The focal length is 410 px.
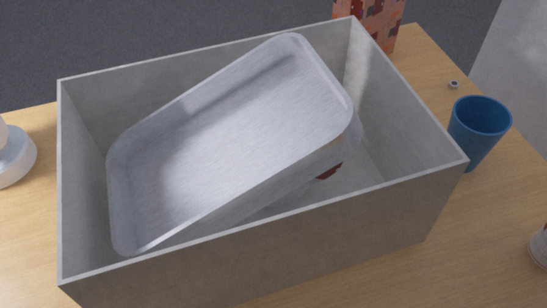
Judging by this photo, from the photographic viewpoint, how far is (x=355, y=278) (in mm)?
501

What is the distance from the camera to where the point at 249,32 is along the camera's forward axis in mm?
1915

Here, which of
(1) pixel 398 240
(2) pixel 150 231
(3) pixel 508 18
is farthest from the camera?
(3) pixel 508 18

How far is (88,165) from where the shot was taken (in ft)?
1.657

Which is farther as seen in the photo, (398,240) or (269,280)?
(398,240)

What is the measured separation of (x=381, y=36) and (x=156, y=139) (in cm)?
42.5

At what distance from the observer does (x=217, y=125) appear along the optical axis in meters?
0.486

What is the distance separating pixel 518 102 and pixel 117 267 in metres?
0.892

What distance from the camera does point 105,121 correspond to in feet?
1.795

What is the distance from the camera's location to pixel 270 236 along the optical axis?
38.0 cm

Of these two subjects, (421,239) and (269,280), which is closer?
(269,280)

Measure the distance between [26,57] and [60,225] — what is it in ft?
5.926

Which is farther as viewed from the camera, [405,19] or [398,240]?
[405,19]

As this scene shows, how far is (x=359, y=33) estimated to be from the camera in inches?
21.24

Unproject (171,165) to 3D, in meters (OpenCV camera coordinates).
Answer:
(-0.119, 0.013, 0.482)

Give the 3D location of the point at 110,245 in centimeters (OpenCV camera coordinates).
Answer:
(-19.9, 11.2, 50.6)

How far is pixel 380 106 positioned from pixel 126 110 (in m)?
0.333

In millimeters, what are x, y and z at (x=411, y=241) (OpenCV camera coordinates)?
(171, 108, 511)

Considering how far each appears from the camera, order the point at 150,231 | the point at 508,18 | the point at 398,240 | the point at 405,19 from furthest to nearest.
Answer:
the point at 405,19 > the point at 508,18 > the point at 398,240 > the point at 150,231

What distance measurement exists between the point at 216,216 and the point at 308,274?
161mm

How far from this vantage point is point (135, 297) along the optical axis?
15.21 inches

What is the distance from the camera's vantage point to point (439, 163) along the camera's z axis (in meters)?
0.440

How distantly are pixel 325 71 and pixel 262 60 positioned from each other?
107 millimetres
